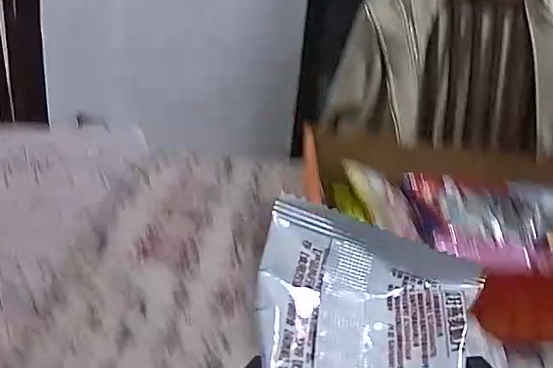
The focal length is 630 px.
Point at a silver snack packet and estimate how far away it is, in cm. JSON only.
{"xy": [364, 313], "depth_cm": 13.6}
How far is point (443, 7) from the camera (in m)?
1.272
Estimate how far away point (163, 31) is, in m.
1.695
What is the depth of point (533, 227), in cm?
53.5
